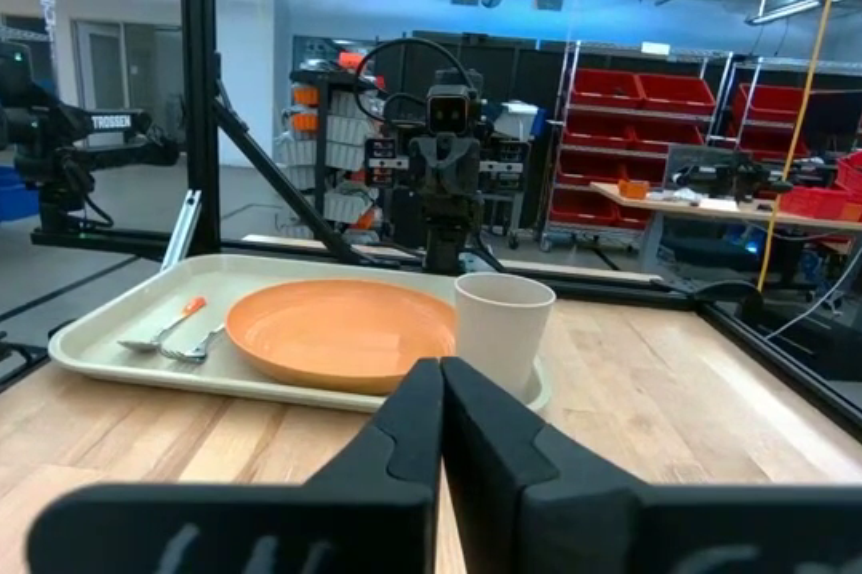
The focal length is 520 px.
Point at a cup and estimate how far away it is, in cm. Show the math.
Pixel: (509, 347)
Opposite edges: (458, 321), (538, 343)
Size in the image = sqrt((538 - 458)^2 + (343 - 321)^2) = 83 px
Actual size ≈ 6.3 cm
Depth = focal length * actual size / size in the image = 520 * 6.3 / 83 = 39.5 cm
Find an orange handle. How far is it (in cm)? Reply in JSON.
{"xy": [197, 302], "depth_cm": 58.3}
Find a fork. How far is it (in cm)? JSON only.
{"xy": [194, 357], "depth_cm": 47.2}
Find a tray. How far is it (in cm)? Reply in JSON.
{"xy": [221, 277], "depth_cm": 67.2}
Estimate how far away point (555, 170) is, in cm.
353.0
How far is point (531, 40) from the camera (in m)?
3.473
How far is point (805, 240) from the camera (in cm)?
270.9
